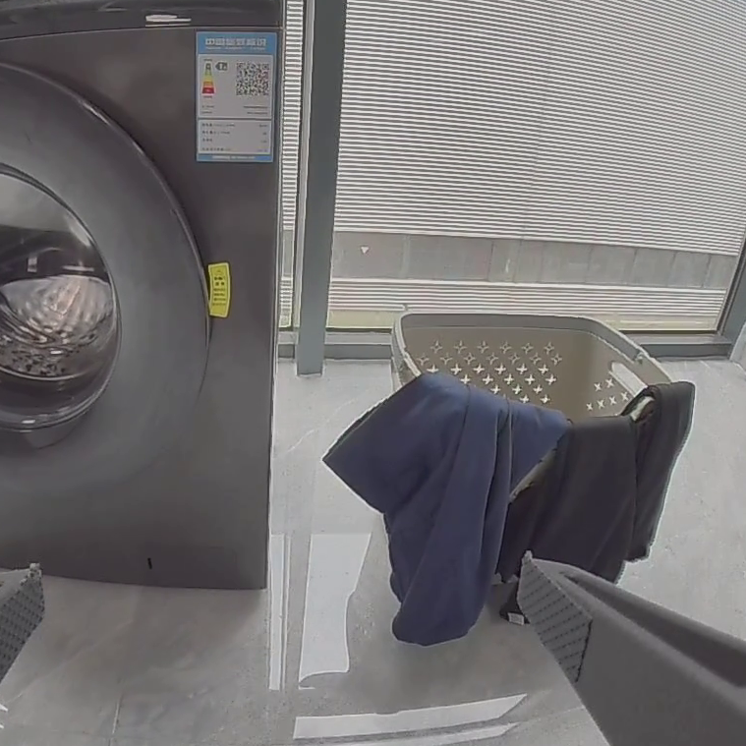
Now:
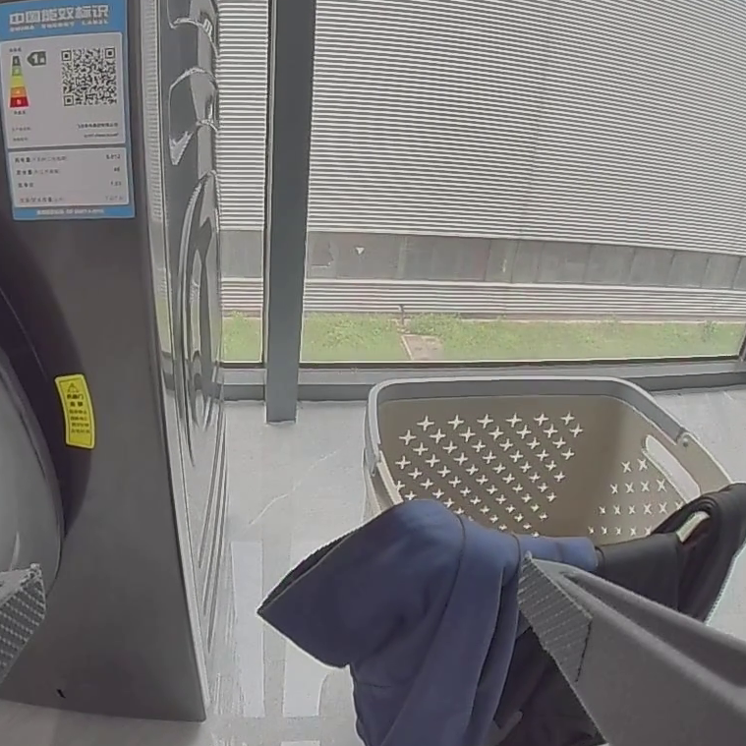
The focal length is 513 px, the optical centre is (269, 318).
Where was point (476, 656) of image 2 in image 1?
[482, 487]
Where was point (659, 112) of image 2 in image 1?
[635, 111]
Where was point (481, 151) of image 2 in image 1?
[480, 145]
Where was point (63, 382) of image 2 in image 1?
[214, 268]
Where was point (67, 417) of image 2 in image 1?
[212, 293]
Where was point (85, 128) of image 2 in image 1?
[247, 108]
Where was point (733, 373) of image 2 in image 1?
[710, 345]
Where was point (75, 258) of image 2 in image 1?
[232, 188]
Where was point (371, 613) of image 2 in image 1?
[402, 459]
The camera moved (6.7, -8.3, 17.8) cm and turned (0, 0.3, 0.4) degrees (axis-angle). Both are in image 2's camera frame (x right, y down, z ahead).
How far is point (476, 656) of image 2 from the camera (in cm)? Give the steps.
In image 1: (482, 487)
Lens distortion: too large to triangulate
Depth by eye ≈ 33.9 cm
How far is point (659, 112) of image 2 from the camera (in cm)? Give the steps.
In image 1: (635, 111)
Lens distortion: too large to triangulate
Depth by eye ≈ 95.8 cm
